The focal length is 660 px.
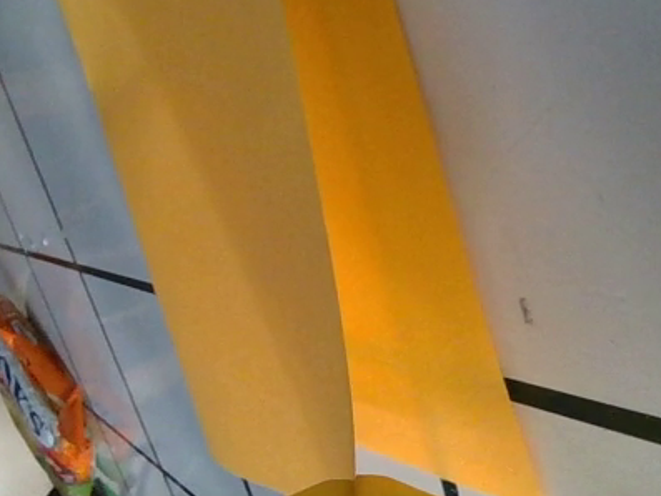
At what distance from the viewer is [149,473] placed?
1.060ft

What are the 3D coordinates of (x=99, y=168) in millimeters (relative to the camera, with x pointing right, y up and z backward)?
(-70, 24, -200)

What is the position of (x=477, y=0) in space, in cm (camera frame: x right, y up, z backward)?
(1.6, 2.8, -7.4)

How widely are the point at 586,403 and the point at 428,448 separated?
3.9cm

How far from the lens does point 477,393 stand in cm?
9.9

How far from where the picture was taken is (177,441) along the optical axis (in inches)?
10.04

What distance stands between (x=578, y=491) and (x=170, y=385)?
16.8cm

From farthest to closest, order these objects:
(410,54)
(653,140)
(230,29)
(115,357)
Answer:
1. (115,357)
2. (230,29)
3. (410,54)
4. (653,140)

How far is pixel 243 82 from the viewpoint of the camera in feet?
0.370

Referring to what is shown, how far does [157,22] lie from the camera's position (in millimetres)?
129

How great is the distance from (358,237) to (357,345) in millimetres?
23

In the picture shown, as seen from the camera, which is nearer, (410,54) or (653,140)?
(653,140)

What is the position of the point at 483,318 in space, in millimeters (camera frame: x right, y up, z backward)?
(22, -10, -92)

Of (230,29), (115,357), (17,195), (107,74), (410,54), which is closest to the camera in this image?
(410,54)

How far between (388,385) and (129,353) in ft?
0.555

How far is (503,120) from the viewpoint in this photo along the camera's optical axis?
0.255 ft

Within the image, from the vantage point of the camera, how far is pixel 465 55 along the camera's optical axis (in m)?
0.079

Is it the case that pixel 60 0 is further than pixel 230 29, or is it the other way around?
pixel 60 0

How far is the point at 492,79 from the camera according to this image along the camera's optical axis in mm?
77

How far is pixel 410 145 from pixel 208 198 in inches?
2.44

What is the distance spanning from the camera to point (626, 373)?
7.7cm
